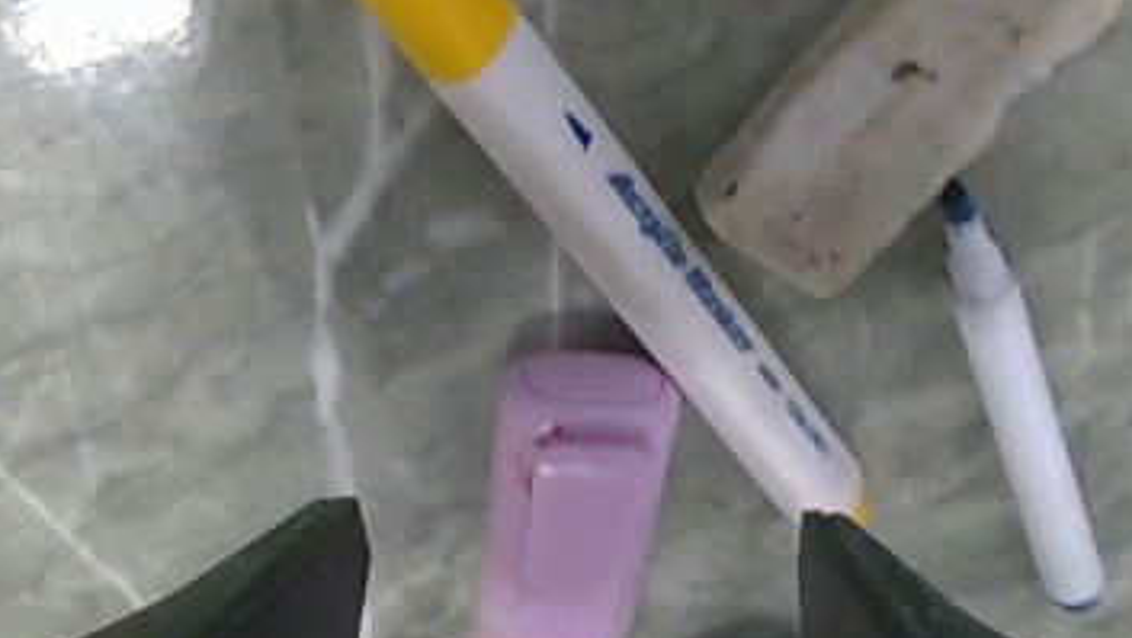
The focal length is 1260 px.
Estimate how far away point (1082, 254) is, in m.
0.170
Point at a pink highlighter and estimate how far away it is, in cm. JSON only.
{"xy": [588, 421], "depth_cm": 16.2}
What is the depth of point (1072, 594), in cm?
20.1
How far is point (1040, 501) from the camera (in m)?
0.188
